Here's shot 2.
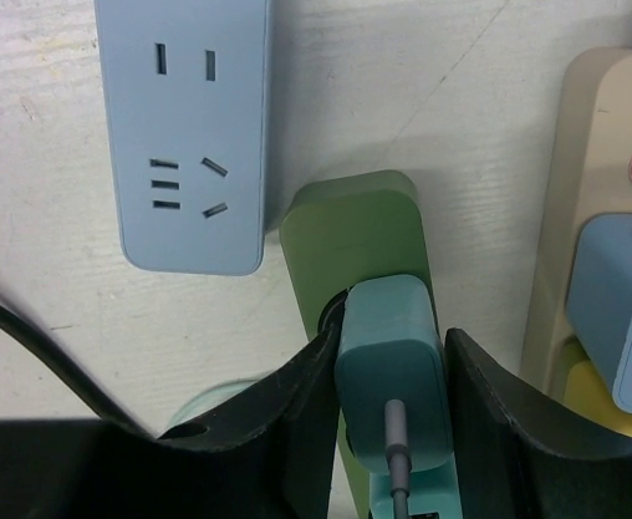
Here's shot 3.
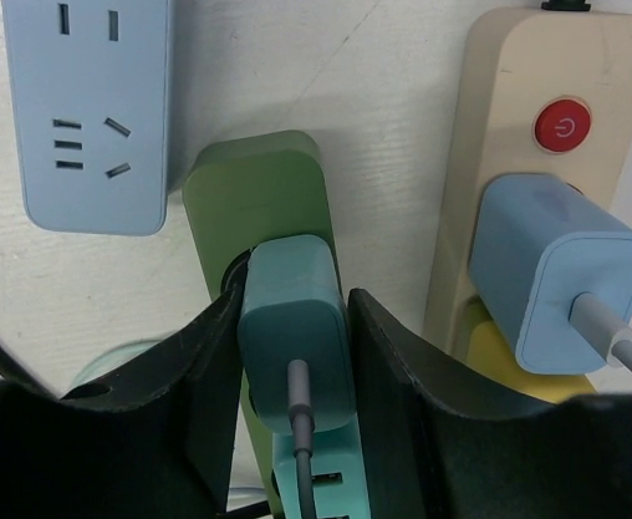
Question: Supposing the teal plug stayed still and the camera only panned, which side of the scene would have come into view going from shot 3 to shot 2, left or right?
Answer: Left.

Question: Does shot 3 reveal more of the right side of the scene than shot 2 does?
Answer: Yes.

